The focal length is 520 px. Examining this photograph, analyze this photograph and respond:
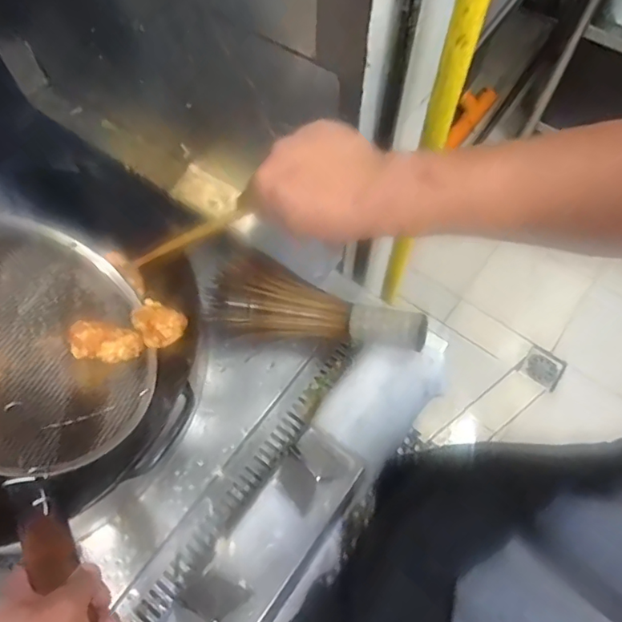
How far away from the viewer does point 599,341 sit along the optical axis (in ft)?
5.29

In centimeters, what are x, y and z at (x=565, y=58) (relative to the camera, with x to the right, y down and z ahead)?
(74.7, -74.2, 153.7)

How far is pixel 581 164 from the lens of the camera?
31.5cm

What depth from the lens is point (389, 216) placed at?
348 millimetres

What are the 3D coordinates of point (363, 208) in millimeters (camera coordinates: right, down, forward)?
(35, -68, 348)

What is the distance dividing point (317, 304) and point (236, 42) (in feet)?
1.05

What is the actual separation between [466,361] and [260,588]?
3.778ft

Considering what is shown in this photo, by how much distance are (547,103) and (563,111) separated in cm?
6.0

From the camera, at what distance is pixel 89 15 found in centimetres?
60.6

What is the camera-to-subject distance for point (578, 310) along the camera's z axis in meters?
1.59

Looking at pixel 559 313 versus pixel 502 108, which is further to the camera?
pixel 502 108

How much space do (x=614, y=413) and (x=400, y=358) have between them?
115.1 cm

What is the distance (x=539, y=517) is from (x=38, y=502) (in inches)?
15.38

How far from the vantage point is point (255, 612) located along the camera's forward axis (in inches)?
21.19

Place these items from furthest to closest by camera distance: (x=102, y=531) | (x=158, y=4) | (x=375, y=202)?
(x=102, y=531) > (x=158, y=4) > (x=375, y=202)

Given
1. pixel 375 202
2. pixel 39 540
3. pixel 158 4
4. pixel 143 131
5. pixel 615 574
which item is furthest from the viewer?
pixel 143 131

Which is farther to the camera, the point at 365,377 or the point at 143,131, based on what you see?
the point at 143,131

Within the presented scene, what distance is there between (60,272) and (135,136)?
1.013 ft

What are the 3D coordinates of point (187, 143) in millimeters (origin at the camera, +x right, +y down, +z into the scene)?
(-176, -238, 742)

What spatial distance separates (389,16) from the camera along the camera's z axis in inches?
16.50

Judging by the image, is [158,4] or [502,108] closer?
[158,4]

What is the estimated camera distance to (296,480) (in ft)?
1.92

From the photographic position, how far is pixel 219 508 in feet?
2.15
